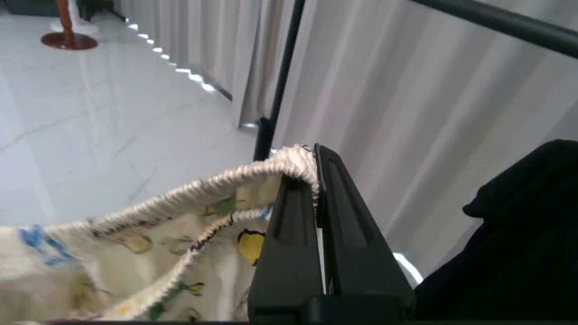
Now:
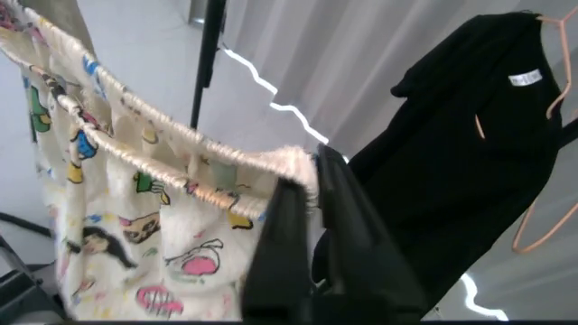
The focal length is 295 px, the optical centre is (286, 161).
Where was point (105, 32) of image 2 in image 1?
[167, 144]
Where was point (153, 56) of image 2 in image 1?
[206, 162]
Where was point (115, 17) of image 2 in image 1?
[176, 130]
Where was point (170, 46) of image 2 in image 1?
[221, 152]
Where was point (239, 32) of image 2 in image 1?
[284, 135]
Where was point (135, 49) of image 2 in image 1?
[191, 157]
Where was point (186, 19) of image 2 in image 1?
[236, 126]
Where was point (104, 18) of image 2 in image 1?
[167, 132]
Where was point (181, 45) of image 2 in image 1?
[231, 150]
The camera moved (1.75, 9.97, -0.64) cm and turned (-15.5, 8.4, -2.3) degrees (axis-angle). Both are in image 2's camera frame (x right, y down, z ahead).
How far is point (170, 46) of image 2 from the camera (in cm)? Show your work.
In image 1: (221, 152)
Lens distortion: small
Corrected for the turn = (221, 152) rotated by (15.5, -8.4, 2.3) degrees = (171, 63)
Parallax in y = 63 - 46 = 17 px
Pixels from centre = 63 - 161 = -98 px
Depth = (focal length × move down - pixels from centre × move ahead) / parallax = (295 × 9.97 - (-98) × (-0.64)) / 17 = (2941.15 - 62.72) / 17 = 2878.43 / 17 = 169.3 cm
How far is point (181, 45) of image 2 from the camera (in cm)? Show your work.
In image 1: (231, 150)
Lens distortion: small
Corrected for the turn = (231, 150) rotated by (15.5, -8.4, 2.3) degrees = (183, 62)
Parallax in y = 62 - 45 = 17 px
Pixels from centre = 62 - 161 = -99 px
Depth = (focal length × move down - pixels from centre × move ahead) / parallax = (295 × 9.97 - (-99) × (-0.64)) / 17 = (2941.15 - 63.36) / 17 = 2877.79 / 17 = 169.3 cm
